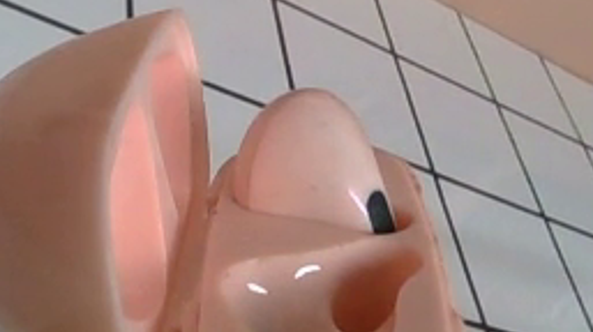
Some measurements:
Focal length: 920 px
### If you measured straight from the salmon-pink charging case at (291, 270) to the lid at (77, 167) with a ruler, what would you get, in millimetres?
roughly 21mm

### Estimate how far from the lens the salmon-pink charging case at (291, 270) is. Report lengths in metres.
roughly 0.074m

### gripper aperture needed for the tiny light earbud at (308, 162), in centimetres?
roughly 1.2cm

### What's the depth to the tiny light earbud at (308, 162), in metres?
roughly 0.081m

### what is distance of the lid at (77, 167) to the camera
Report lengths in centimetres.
roughly 6.3cm

